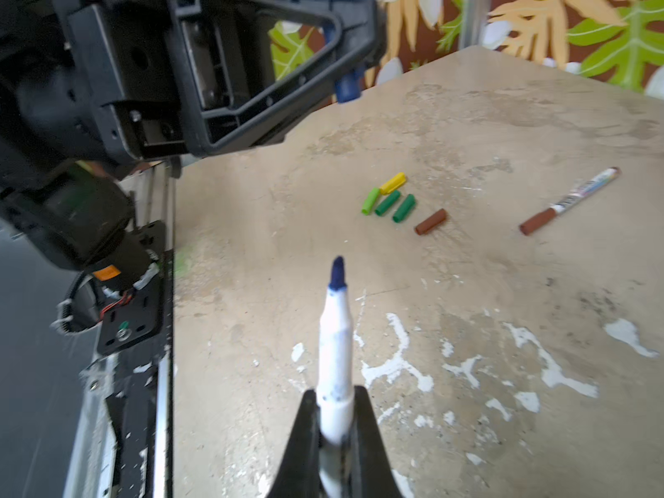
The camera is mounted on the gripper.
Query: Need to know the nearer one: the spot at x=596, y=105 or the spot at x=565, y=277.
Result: The spot at x=565, y=277
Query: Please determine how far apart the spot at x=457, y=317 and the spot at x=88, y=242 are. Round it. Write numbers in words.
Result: Thirty-seven centimetres
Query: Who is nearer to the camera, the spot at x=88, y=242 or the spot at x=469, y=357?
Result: The spot at x=469, y=357
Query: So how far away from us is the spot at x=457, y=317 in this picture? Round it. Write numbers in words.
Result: Twenty-six centimetres
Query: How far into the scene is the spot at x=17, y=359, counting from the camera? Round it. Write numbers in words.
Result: Thirty-three centimetres
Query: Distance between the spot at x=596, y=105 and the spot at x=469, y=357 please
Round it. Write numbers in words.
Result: Forty-three centimetres
